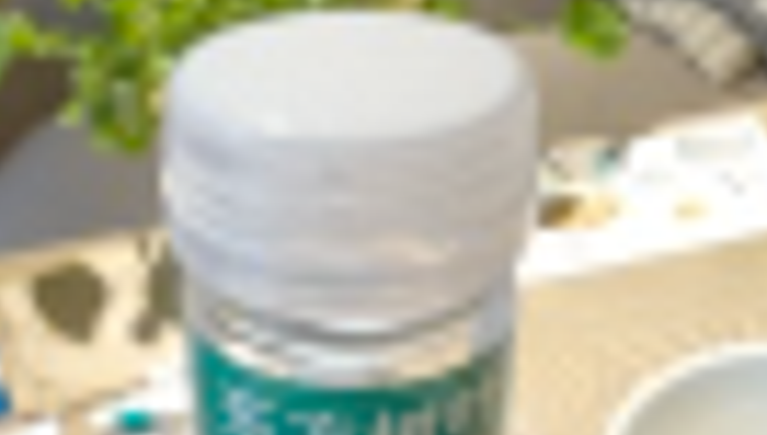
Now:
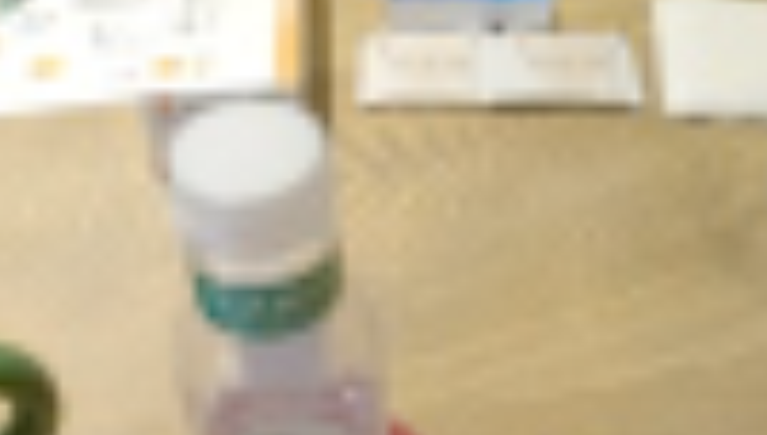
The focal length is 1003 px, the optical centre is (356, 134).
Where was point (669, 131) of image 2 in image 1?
out of view
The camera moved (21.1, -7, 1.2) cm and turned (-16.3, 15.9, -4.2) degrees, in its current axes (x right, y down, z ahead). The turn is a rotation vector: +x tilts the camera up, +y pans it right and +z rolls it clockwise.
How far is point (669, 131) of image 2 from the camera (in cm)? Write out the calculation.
Match in image 1: out of view, so can't triangulate
Depth by eye ≈ 48.2 cm
